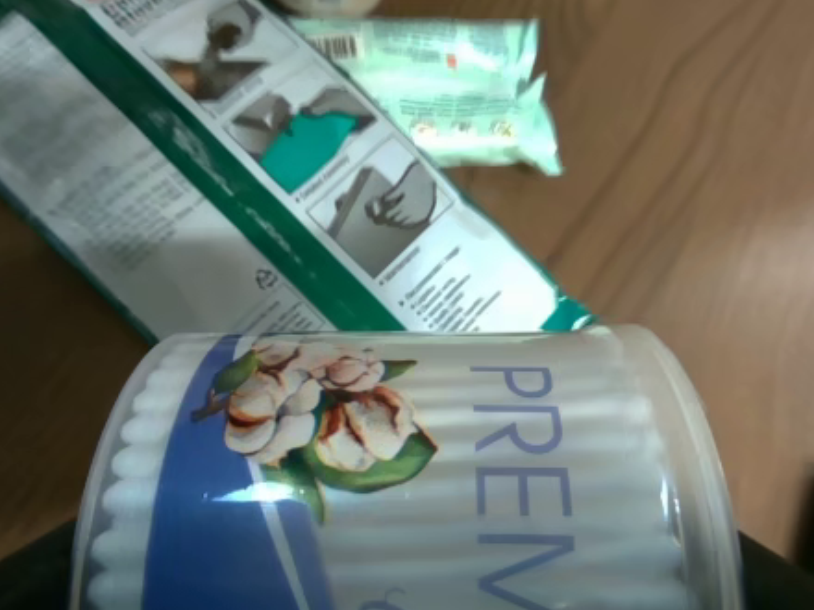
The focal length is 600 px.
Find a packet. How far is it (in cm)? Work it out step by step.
Pixel: (206, 167)
Opposite edges: (100, 287), (321, 58)
Size in pixels = √((321 − 100)² + (287 − 58)²) = 318 px
True size ≈ 13.1 cm
Depth = focal length × true size / size in pixels = 600 × 13.1 / 318 = 24.7 cm
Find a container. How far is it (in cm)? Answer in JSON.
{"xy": [374, 494], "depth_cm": 7.3}
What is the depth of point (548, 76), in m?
0.325
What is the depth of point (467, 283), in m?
0.247
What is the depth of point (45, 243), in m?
0.229
